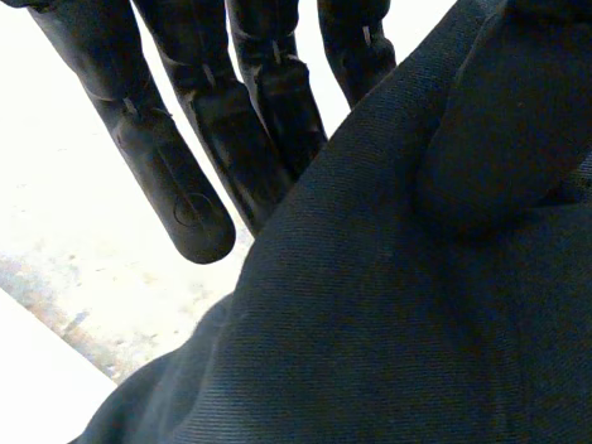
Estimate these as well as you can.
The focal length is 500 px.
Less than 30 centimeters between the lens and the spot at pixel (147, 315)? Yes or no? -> no
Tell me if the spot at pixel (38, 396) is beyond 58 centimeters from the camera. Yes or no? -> no
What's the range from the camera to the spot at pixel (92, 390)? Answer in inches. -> 15.8 inches
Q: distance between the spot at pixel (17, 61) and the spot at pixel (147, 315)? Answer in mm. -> 238 millimeters
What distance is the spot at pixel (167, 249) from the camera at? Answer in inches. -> 17.9 inches
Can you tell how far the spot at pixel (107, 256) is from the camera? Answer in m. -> 0.449 meters
